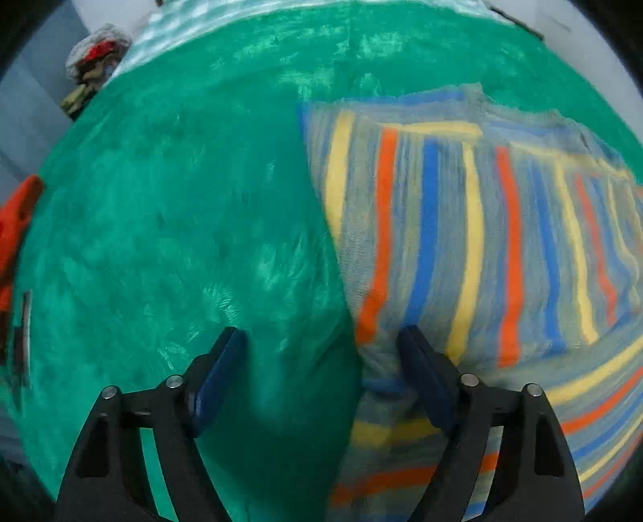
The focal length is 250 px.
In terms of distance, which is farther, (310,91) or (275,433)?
(310,91)

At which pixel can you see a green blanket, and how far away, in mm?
(181, 201), 147 mm

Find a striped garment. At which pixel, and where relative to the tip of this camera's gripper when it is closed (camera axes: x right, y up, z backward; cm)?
(462, 241), offset (6.5, 4.6, 3.2)

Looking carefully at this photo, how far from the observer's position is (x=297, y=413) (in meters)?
0.09

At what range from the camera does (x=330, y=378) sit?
0.10 metres

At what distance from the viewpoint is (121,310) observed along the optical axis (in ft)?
0.41

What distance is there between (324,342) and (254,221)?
73mm

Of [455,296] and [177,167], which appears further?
[177,167]

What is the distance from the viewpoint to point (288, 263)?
0.12 metres

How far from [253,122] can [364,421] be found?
205 millimetres

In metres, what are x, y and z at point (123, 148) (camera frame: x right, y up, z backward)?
(-0.237, 0.143, -0.206)

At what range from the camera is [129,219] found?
0.15 metres

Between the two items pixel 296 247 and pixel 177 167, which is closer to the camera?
pixel 296 247

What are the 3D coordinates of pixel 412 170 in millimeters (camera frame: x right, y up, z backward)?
(47, 48, -112)

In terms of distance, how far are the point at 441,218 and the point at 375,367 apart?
0.07 metres

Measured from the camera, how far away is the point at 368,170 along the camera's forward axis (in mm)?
118

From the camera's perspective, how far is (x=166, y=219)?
0.470ft

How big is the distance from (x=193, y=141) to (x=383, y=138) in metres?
0.15

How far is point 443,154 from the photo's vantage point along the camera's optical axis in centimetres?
11.3
